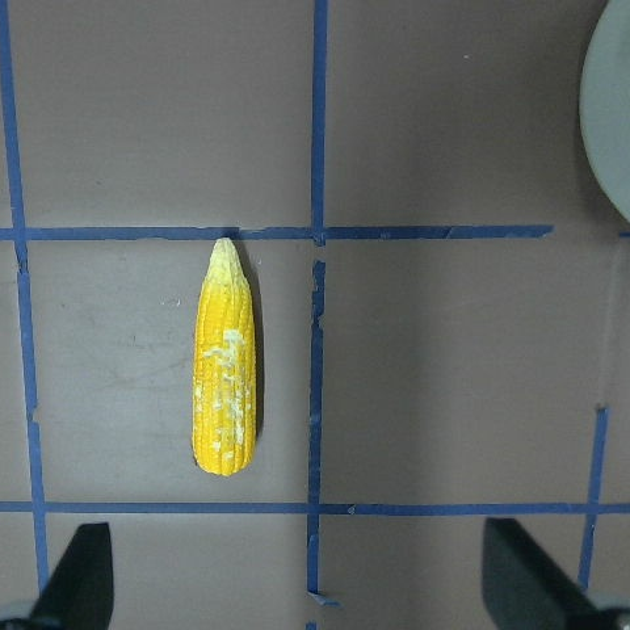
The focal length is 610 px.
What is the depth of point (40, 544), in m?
0.542
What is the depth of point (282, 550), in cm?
53.8
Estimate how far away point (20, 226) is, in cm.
48.7
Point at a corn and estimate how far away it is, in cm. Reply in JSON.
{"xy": [225, 341], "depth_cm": 45.7}
